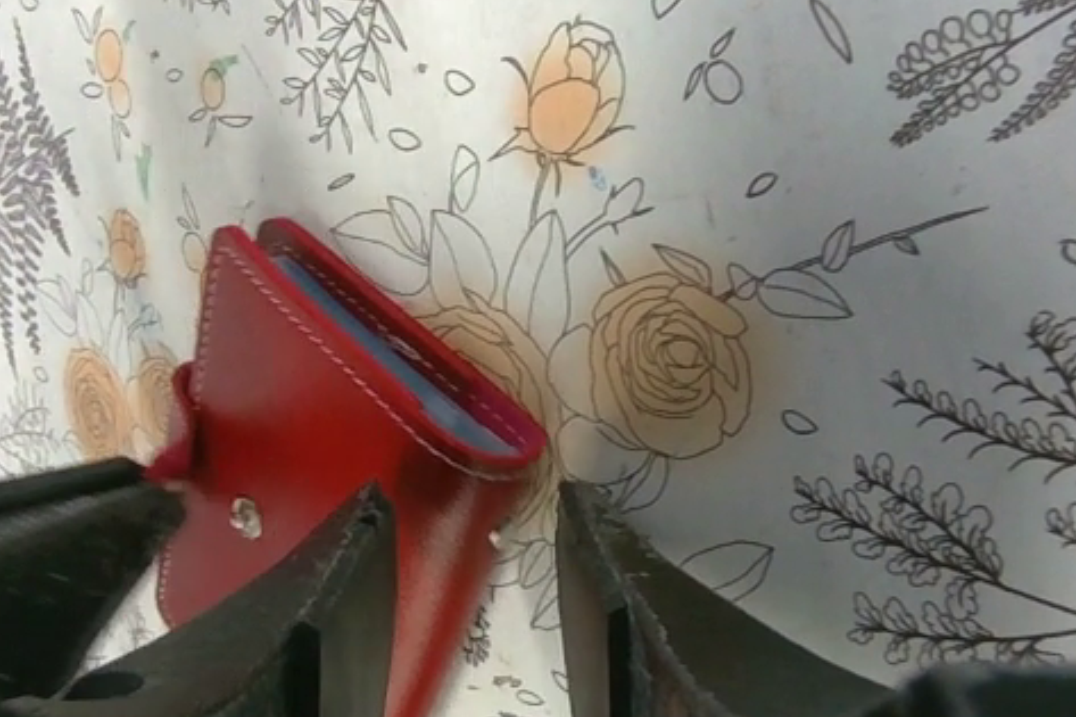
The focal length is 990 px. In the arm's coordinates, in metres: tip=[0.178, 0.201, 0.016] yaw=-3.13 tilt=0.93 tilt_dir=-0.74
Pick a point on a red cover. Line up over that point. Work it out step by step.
Red cover: at (301, 424)
Spot straight below the gripper: (477, 505)
Offset right in the image ~ -0.038 m
Offset up in the image ~ 0.005 m
Image right, in the arm's axes = (cos(yaw), sin(yaw)) = (cos(-3.13), sin(-3.13)) = (-1.000, -0.012)
Image up, in the arm's axes = (-sin(yaw), cos(yaw)) = (0.012, -1.000)
Move = offset right * image right + offset up * image up = -0.038 * (-1.000, -0.012) + 0.005 * (0.012, -1.000) = (0.038, -0.005) m
Goal = tip + move = (0.178, 0.201) + (0.038, -0.005) = (0.216, 0.196) m
Length of the move = sqrt(0.038**2 + (-0.005)**2) = 0.038 m
Lined up before the move (within 0.02 m)? 0.038 >= 0.02, so no
